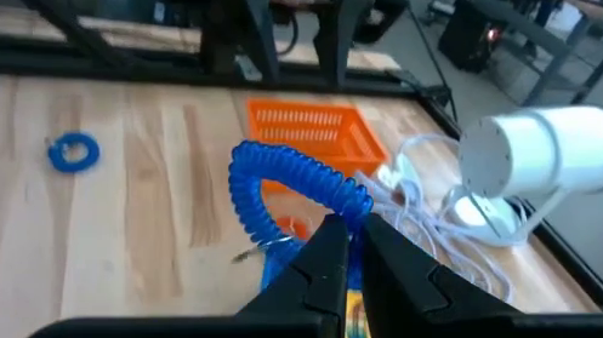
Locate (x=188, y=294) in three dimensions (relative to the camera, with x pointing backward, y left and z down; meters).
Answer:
(-0.336, 0.094, 0.105)

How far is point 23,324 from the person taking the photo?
11.43 inches

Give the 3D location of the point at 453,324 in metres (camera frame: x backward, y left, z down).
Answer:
(-0.048, -0.019, 0.019)

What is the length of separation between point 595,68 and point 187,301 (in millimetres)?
3830

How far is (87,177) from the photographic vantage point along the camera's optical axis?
405 mm

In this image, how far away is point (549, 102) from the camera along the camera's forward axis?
3068 mm

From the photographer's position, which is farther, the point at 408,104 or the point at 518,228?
the point at 408,104

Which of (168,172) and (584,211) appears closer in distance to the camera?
(168,172)

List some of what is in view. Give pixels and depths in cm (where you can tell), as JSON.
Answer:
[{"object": "red-orange basket", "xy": [306, 124], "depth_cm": 52.4}, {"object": "blue rubber band", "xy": [295, 178]}]

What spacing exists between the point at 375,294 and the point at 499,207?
0.495m

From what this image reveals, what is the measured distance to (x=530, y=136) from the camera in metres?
0.394

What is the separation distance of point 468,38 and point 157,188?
11.066ft

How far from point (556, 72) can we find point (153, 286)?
3.482 meters

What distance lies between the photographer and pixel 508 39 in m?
3.164

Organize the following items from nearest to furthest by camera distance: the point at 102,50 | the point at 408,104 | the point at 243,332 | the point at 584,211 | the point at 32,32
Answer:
the point at 243,332
the point at 102,50
the point at 32,32
the point at 408,104
the point at 584,211

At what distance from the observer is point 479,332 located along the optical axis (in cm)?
4.1

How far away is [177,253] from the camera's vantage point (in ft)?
1.191

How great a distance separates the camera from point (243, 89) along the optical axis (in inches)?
23.85
